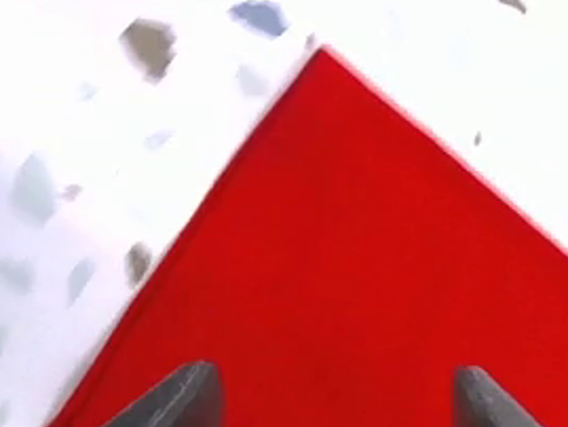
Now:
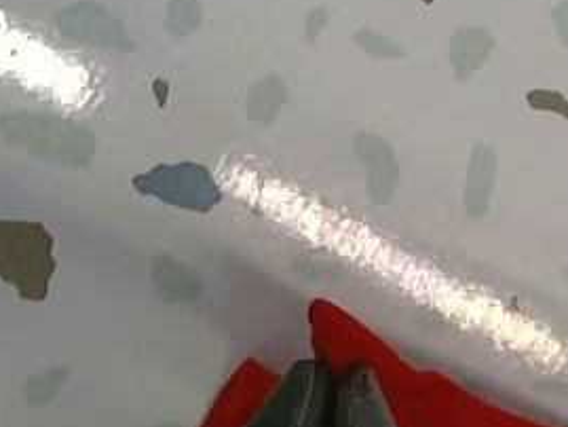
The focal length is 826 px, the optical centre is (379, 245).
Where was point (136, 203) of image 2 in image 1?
[230, 24]
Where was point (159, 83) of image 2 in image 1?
out of view
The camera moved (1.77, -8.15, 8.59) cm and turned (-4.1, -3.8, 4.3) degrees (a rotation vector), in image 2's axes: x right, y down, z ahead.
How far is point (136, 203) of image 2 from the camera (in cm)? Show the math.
In image 1: (230, 24)
Lens distortion: small
With the camera's turn undone = (230, 24) rotated by (4.1, 3.8, -4.3) degrees = (265, -28)
Parallax in y = -28 - 203 = -231 px
Pixels from centre = -28 - 245 = -273 px
Depth = (focal length * move down - pixels from centre * move ahead) / parallax = (826 * (-8.15) - (-273) * 8.59) / (-231) = (-6731.9 - (-2345.07)) / (-231) = -4386.83 / (-231) = 19.0 cm
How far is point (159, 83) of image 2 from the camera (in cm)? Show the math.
In image 1: out of view, so can't triangulate
Depth: about 18.7 cm
